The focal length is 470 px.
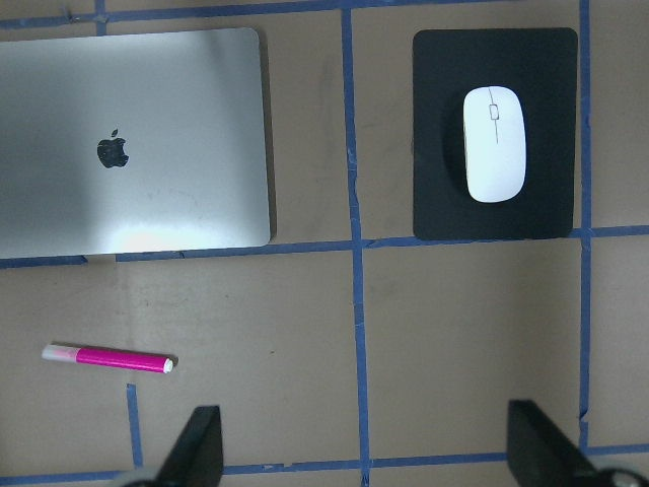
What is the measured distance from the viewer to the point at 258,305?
1.619 ft

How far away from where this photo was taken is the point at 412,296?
493 millimetres

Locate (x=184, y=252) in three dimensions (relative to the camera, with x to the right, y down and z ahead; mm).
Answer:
(-147, 9, 487)

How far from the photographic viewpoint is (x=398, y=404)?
0.51 meters

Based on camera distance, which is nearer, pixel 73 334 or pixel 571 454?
pixel 571 454

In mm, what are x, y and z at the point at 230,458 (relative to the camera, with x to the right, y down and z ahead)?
(-104, 232, 511)

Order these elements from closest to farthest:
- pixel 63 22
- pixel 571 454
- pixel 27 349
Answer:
pixel 571 454 < pixel 63 22 < pixel 27 349

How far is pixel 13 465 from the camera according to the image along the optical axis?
51.1 cm

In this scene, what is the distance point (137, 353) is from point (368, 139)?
0.33 metres

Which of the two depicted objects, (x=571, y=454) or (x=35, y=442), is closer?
(x=571, y=454)

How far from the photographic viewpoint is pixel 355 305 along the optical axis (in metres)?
0.49

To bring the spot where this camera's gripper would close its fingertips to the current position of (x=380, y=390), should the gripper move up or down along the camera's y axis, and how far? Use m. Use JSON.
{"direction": "down", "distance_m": 0.099}

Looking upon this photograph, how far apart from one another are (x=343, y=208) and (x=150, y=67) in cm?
23.5

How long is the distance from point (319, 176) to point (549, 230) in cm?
24.2

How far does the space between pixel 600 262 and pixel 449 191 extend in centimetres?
17.6

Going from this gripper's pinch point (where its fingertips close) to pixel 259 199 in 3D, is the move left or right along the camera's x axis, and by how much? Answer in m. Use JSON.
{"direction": "left", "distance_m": 0.080}

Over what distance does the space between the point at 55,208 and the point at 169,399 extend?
9.06 inches

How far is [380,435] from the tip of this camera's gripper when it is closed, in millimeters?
382

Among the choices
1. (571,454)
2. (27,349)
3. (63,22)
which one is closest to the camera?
(571,454)

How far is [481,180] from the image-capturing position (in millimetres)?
458

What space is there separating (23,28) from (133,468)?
468mm

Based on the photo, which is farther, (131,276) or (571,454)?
(131,276)

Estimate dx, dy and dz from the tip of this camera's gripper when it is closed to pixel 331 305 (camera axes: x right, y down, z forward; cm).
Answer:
(-0.7, 0.8, 33.4)

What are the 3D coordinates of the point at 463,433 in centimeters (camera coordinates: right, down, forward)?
(14.8, 20.5, 50.8)

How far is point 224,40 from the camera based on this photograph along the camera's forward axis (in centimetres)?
46.1

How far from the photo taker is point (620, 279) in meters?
0.49

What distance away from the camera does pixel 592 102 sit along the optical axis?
473 mm
